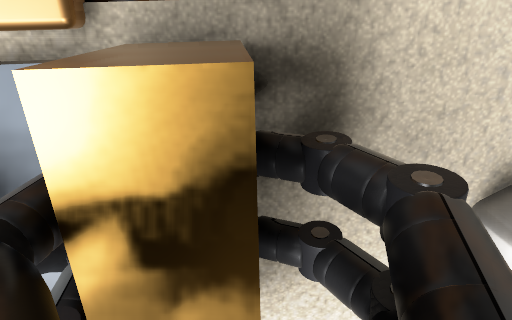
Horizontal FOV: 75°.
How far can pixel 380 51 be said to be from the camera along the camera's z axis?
0.459 feet

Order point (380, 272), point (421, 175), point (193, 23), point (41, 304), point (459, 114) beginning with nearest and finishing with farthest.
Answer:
point (41, 304), point (421, 175), point (380, 272), point (193, 23), point (459, 114)

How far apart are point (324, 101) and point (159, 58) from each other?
8.8 centimetres

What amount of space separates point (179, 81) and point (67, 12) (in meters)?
0.080

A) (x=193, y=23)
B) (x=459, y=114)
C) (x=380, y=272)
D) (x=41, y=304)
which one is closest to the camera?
(x=41, y=304)

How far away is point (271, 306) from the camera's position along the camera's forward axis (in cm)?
19.0

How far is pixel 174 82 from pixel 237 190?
0.027 m

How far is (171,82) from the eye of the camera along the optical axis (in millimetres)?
65

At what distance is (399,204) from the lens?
0.245ft

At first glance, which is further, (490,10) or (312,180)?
(490,10)

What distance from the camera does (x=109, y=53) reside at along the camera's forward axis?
0.091 meters

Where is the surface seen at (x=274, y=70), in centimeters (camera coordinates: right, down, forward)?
(0.8, -3.7, 13.9)

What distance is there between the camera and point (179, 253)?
0.265 feet

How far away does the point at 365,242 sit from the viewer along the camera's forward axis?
17.8 cm

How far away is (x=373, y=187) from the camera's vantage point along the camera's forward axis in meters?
0.085

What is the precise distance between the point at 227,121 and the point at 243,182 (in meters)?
0.015

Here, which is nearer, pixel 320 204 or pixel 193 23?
pixel 193 23

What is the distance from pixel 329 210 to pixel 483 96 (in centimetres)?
8.7

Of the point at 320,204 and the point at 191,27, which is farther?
the point at 320,204

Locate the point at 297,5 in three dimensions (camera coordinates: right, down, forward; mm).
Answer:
(16, -60, 131)

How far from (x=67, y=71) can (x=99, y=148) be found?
16 mm

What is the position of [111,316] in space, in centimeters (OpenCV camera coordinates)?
(-3.7, 4.1, 8.7)

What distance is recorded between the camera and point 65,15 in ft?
0.379
